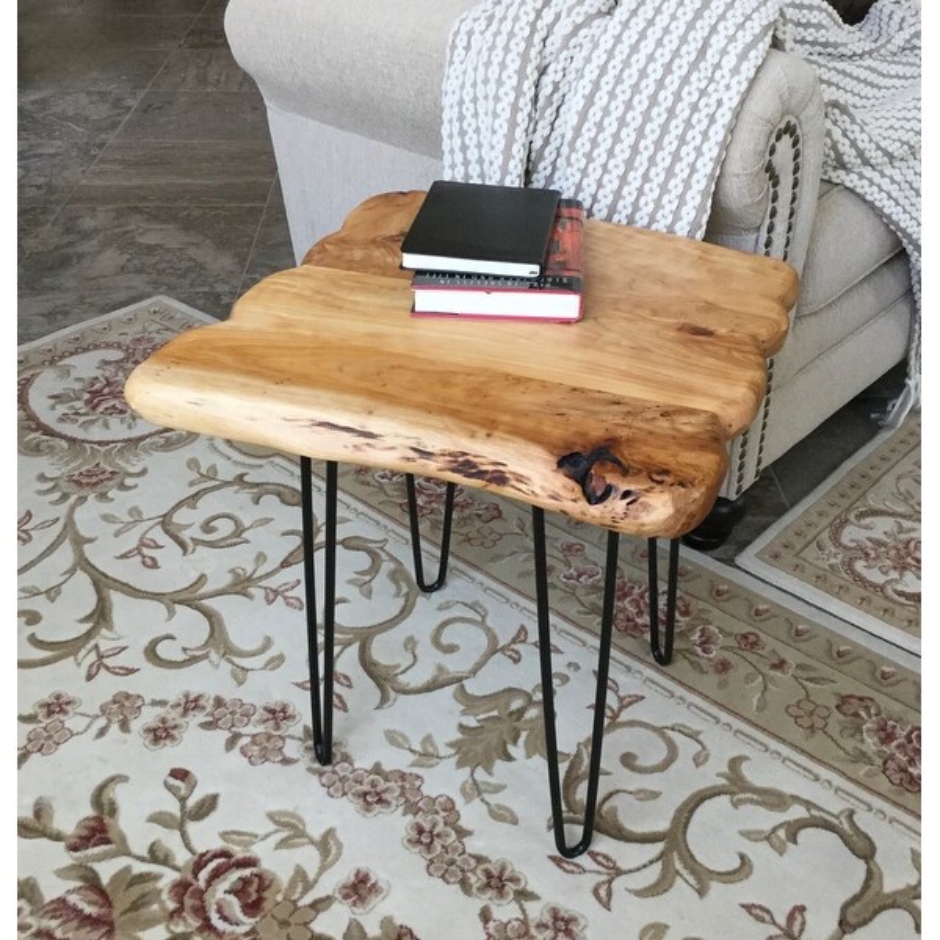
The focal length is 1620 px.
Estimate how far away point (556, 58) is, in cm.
176.7
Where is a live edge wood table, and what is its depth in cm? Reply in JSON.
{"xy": [492, 404], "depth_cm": 131.5}
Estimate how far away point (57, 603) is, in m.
1.858
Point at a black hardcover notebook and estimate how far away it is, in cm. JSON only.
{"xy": [481, 229], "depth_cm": 149.2}
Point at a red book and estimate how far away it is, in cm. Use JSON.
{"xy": [516, 290], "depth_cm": 143.6}
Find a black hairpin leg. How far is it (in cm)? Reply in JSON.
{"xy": [549, 688], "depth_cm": 143.5}
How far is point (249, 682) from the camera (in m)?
1.734
